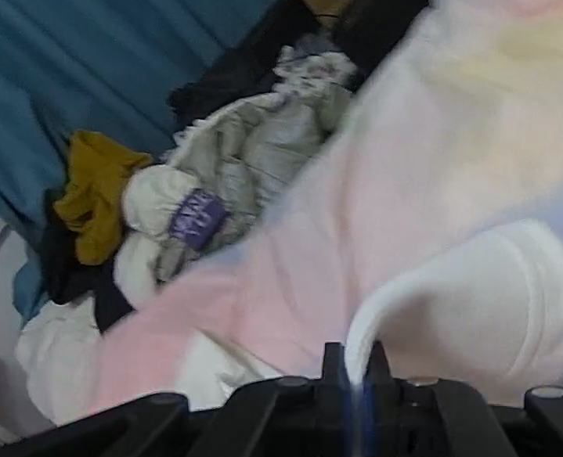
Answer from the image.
pixel column 420, row 76 z-depth (meters): 0.53
distance between pixel column 279, row 100 and pixel column 149, row 80 (meters): 0.54
camera depth of pixel column 55, row 147 (meters): 1.44
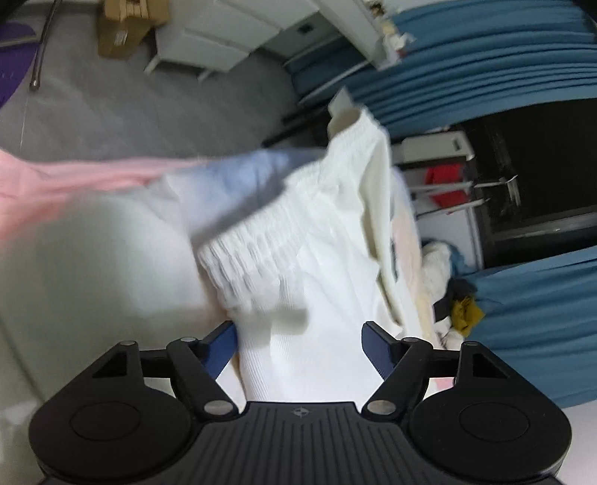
pixel column 438, row 294 z-depth (meters): 1.44
distance between pixel column 271, row 46 and pixel column 388, row 277 (meters): 1.93
camera depth of pixel column 497, row 195 (meters): 1.27
